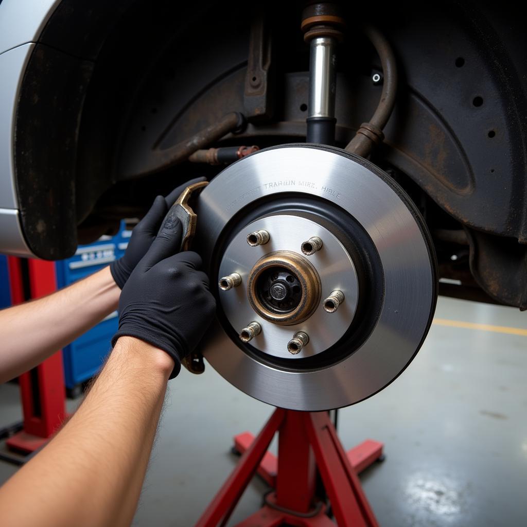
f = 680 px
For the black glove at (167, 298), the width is 11.8 cm.
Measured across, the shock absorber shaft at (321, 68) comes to 3.3 cm.
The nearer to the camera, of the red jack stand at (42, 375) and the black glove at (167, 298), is the black glove.
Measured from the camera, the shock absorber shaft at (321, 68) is 89.3 cm away.
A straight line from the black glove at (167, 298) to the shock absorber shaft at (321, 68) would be 36.3 cm long.
